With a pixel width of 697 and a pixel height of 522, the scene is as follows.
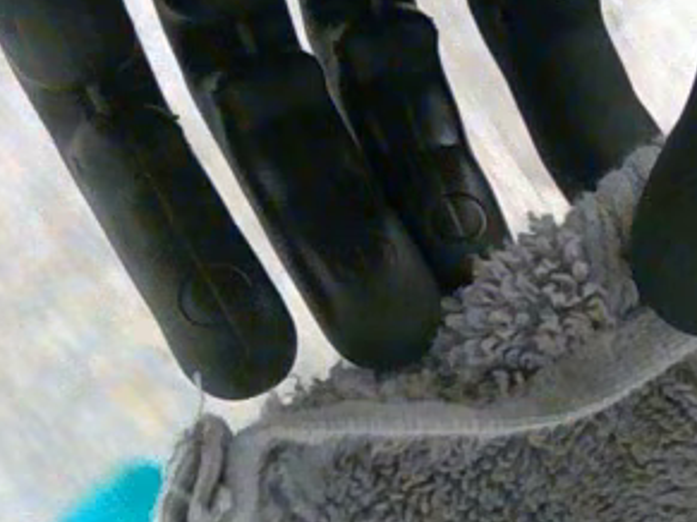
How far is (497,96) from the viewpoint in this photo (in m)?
0.703

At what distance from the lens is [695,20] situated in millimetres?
727

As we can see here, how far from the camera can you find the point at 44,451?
26.02 inches

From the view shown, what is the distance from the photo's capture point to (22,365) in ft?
2.144

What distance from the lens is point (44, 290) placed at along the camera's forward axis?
0.652 metres

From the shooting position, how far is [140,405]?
26.39 inches

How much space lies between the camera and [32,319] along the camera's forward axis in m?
0.652

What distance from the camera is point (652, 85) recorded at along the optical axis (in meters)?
0.723
